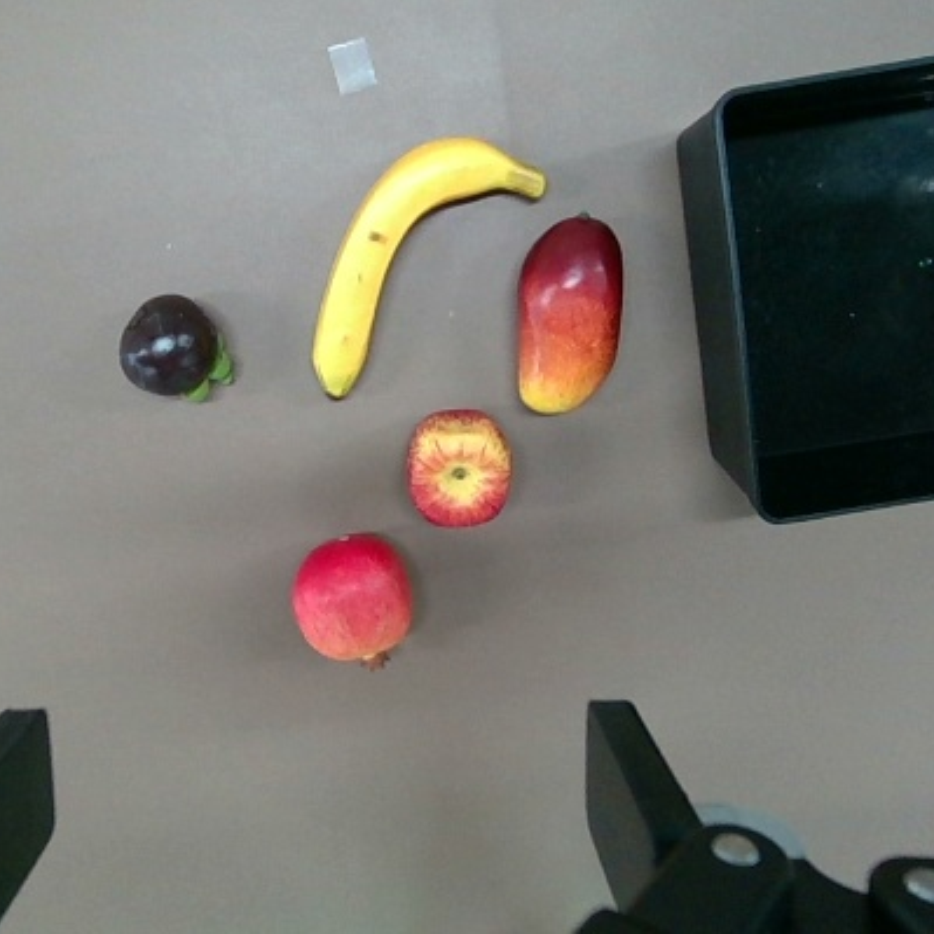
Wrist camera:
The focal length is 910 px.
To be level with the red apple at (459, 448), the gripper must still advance 15.2 inches.
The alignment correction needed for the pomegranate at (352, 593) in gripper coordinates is 0.3 inches to the left and 3.9 inches down.
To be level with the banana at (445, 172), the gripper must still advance 15.4 inches.
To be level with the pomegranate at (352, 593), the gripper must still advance 15.0 inches.
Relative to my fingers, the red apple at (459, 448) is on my right.
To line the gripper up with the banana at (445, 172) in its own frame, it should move 1.9 inches to the right and 6.1 inches up.
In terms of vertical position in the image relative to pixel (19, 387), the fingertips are further down.
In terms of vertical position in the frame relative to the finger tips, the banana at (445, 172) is further up.
